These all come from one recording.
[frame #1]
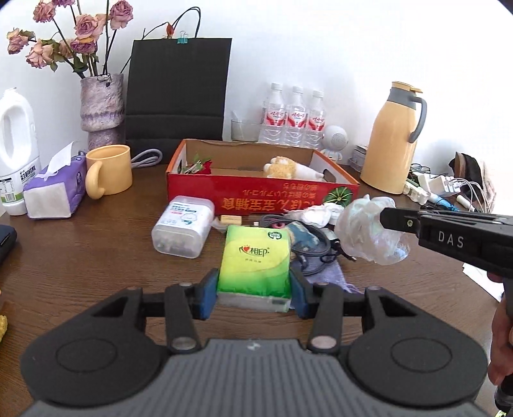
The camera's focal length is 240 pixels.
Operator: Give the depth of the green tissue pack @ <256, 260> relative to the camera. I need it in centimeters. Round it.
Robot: 16
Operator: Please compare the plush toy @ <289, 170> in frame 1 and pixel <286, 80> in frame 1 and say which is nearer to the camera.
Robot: plush toy @ <289, 170> in frame 1
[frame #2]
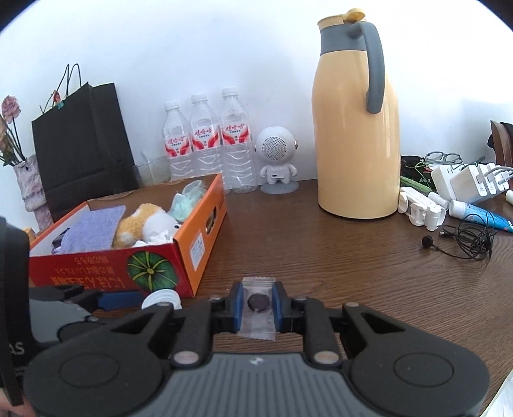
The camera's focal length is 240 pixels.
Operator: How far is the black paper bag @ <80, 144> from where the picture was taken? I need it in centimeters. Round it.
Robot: 38
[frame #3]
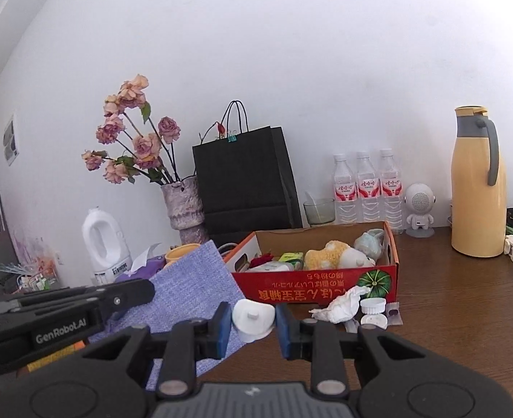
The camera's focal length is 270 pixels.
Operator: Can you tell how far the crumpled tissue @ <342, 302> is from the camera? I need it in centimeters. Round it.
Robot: 36
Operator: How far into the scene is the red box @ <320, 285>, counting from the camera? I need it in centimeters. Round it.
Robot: 41
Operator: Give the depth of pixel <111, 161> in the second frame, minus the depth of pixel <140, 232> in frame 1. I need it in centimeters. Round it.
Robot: 11
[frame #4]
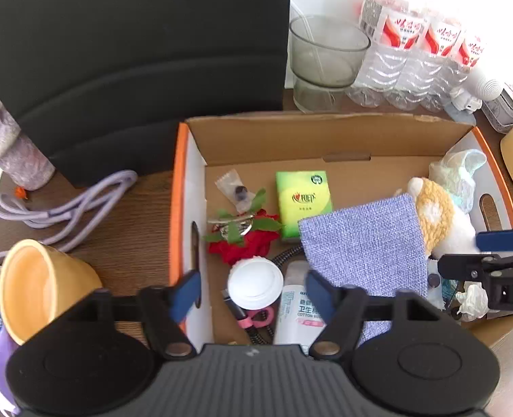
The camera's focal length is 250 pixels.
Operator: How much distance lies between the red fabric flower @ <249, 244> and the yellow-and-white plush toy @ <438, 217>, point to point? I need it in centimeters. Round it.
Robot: 16
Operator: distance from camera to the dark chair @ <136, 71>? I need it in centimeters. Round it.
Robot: 15
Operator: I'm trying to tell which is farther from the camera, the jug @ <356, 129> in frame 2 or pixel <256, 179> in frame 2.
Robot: pixel <256, 179> in frame 2
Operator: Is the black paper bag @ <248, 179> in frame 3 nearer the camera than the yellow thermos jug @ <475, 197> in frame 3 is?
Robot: Nope
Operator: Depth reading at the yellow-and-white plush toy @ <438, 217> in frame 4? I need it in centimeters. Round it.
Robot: 18
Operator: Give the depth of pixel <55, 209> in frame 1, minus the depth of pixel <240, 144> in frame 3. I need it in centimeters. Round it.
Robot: -39
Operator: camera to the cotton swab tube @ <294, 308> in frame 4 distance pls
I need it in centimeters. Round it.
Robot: 16
